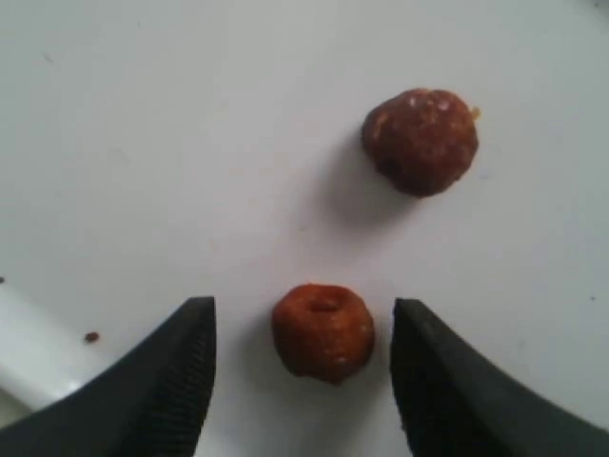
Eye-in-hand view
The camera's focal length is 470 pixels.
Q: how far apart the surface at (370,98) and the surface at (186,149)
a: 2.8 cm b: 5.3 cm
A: b
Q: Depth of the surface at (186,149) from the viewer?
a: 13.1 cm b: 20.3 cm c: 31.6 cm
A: a
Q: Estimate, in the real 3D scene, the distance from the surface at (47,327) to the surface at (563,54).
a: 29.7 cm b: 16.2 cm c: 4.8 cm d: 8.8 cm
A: b
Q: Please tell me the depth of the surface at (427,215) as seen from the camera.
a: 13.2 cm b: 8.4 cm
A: a
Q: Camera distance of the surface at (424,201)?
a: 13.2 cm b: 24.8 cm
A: a
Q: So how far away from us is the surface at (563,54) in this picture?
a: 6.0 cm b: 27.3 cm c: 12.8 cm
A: c
